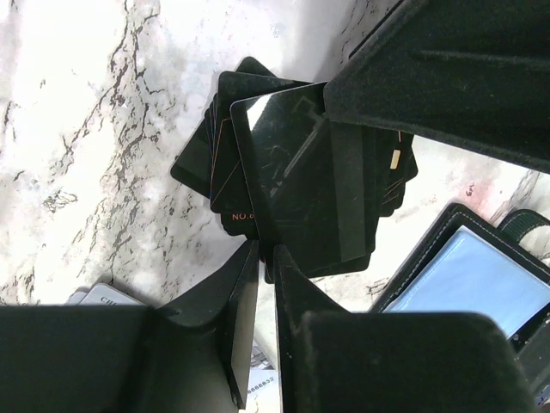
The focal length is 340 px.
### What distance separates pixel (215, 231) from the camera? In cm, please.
Roughly 14.4 cm

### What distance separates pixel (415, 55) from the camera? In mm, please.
Roughly 86 mm

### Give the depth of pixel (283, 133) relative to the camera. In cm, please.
Roughly 12.7 cm

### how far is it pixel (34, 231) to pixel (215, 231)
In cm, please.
Roughly 6.7 cm

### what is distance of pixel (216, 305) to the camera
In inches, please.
Roughly 3.1 in

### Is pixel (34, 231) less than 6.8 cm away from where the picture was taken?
Nope

